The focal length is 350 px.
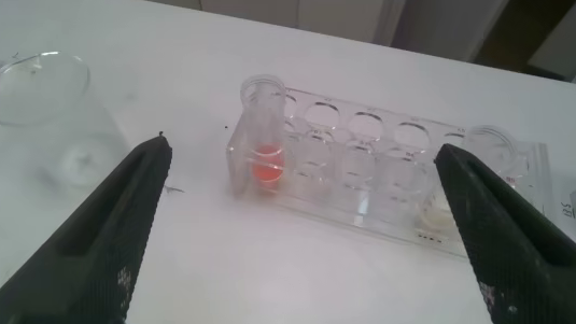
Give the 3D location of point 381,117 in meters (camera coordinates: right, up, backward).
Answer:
(0.076, 0.036, -0.288)

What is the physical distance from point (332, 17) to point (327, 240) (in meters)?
0.915

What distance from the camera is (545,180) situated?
339 mm

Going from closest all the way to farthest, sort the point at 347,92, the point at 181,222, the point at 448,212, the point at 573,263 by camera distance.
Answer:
the point at 573,263
the point at 448,212
the point at 181,222
the point at 347,92

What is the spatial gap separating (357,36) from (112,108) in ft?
2.614

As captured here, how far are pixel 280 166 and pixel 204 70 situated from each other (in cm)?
17.6

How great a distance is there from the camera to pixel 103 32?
42.9 cm

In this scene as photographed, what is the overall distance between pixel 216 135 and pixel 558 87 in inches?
15.09

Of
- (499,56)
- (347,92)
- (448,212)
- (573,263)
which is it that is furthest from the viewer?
(499,56)

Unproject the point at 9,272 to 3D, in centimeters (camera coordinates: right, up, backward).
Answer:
(-23.1, -9.2, -27.6)

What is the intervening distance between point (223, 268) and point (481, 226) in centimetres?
22.6

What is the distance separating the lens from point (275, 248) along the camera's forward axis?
294 millimetres

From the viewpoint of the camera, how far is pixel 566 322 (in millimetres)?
68

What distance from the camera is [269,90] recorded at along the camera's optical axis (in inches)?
11.45

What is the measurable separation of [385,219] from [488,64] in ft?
4.500

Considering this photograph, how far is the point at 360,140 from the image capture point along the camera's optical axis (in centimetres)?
28.0

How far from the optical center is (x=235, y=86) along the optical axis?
1.273 feet

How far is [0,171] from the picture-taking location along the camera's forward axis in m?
0.325

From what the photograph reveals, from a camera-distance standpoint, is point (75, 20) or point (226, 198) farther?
point (75, 20)

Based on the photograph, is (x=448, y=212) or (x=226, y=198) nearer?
(x=448, y=212)

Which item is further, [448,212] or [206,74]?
[206,74]

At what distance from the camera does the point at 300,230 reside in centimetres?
30.3

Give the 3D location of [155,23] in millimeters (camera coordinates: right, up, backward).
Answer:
(-169, 177, -439)
